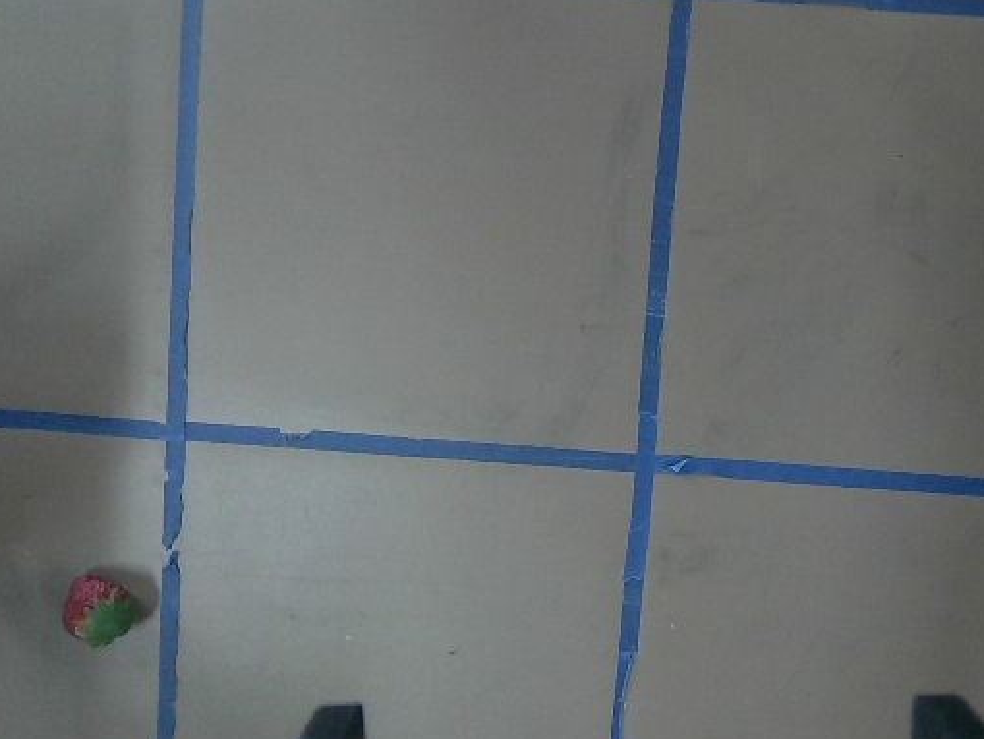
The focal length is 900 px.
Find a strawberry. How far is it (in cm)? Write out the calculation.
Location: (101, 608)
Edge pixels: (67, 596), (128, 627)
Size in pixels = √((128 − 67)² + (627 − 596)²) = 68 px
Actual size ≈ 3.3 cm
Distance from the camera = focal length × actual size / size in pixels = 900 × 3.3 / 68 = 43.7 cm
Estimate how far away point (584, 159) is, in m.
0.447
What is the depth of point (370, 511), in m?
0.468
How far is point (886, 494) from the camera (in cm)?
46.3
